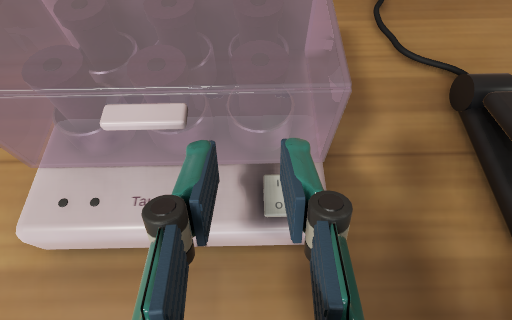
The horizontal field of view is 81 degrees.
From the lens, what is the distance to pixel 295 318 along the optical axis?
19.1 centimetres

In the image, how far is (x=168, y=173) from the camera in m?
0.20

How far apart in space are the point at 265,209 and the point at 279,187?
1.6 centimetres

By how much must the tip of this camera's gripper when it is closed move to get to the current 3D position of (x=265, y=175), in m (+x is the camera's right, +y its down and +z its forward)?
(0.009, 0.001, 0.049)

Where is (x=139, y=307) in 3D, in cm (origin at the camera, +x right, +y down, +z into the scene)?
(-3.1, 3.9, 8.0)

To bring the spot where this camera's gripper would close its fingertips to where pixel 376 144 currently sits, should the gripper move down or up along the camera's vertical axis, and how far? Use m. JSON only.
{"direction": "up", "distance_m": 0.021}

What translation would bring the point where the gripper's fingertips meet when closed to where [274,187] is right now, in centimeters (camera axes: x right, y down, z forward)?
(1.5, 0.9, 4.6)

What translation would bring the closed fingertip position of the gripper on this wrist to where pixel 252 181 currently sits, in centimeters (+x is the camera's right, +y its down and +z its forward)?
(0.1, 0.6, 5.8)

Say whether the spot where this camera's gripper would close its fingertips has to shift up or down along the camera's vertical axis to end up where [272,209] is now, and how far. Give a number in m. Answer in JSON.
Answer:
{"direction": "down", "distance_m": 0.021}

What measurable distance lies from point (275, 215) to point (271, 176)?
0.95 inches

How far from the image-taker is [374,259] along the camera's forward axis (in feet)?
0.68

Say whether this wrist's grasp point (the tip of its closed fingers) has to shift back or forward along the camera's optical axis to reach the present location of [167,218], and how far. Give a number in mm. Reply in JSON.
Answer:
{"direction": "back", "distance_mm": 39}

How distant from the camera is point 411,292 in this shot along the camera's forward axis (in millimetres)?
198

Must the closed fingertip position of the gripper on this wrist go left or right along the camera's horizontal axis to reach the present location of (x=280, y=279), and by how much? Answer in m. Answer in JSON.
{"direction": "right", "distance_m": 0.020}

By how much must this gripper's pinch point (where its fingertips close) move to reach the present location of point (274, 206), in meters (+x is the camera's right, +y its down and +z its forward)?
(0.014, 0.020, 0.042)

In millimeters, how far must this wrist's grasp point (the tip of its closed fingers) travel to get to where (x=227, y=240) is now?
68

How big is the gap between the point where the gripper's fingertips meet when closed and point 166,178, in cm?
8.2

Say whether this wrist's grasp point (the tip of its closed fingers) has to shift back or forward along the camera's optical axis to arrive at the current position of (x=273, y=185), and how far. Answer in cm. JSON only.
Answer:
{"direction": "forward", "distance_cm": 4.6}

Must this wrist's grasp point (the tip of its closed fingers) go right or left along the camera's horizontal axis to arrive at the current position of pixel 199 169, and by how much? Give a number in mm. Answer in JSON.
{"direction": "left", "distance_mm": 20}
